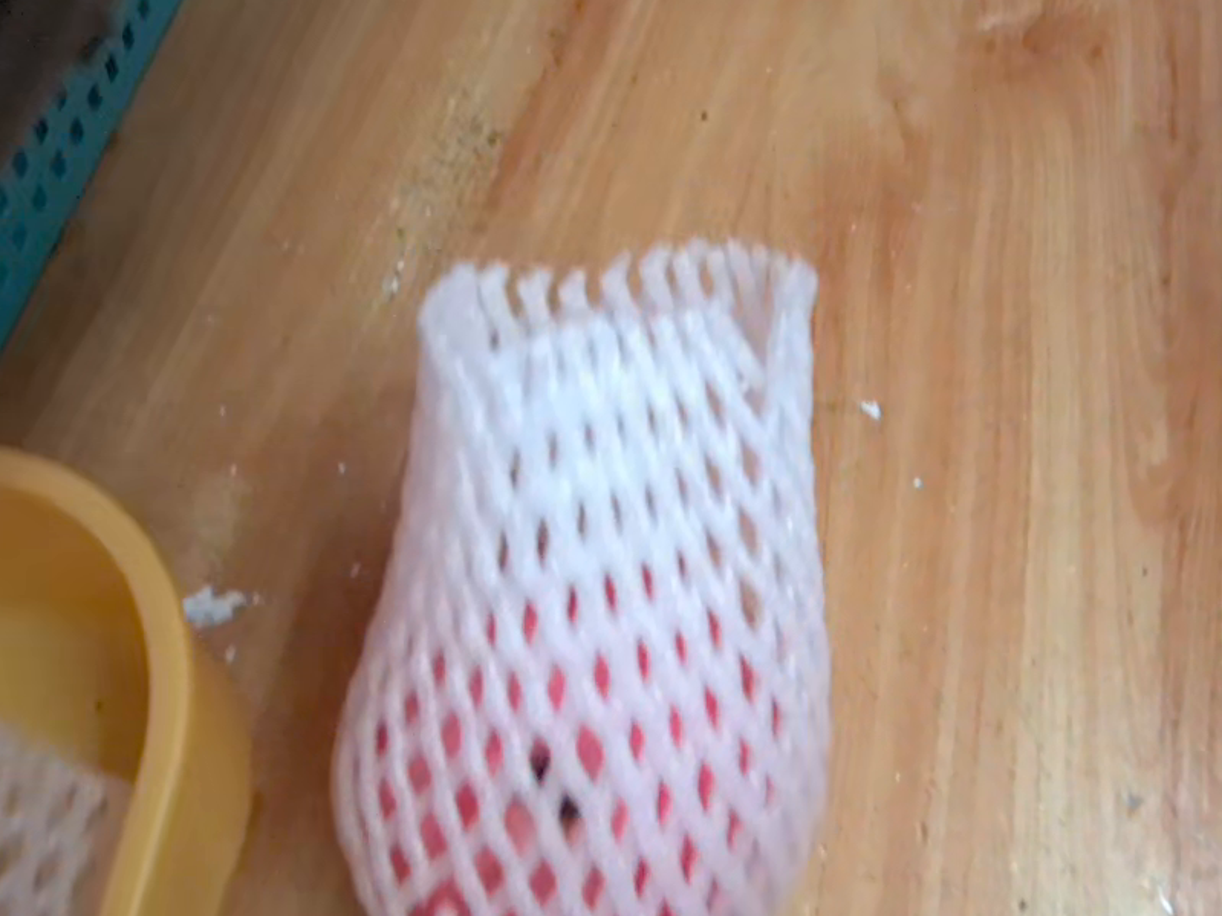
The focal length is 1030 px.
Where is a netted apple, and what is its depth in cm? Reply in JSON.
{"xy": [601, 717], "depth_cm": 13.7}
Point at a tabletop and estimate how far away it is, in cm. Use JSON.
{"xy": [1043, 46], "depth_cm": 31.5}
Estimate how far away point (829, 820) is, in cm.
21.8
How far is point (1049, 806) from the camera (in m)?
0.221
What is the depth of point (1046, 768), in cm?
22.4
